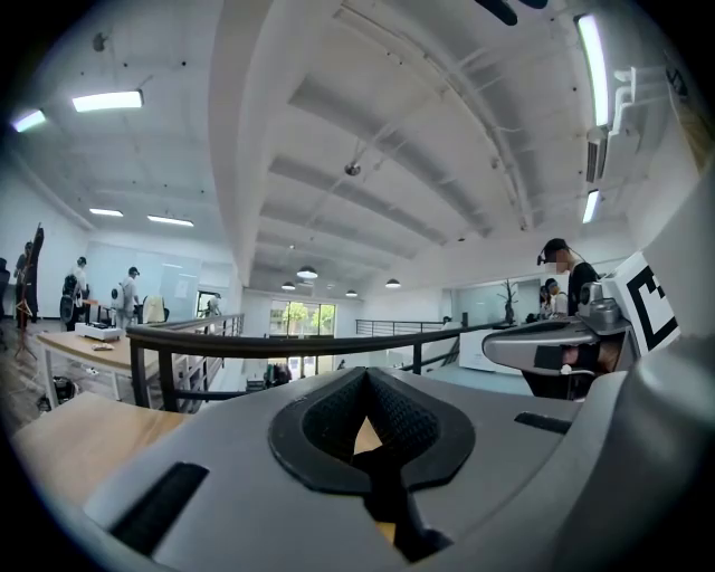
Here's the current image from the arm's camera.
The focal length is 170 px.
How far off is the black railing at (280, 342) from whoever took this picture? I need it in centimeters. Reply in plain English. The distance from the camera to the black railing at (280, 342) comes out to 64 cm.
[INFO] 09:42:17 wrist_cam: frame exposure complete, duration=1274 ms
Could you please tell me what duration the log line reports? The log line reports a duration of 1274 ms.
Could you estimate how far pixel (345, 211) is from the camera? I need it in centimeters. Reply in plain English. Measured from the camera, pixel (345, 211) is 411 cm away.
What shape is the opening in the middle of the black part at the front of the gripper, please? It is roughly a teardrop shape, coming to a point at the top.
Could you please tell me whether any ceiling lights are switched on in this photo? Yes, several ceiling lights are switched on.
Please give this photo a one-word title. Workshop
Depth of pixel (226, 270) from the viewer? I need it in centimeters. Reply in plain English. The estimated depth of pixel (226, 270) from the camera is 434 cm.
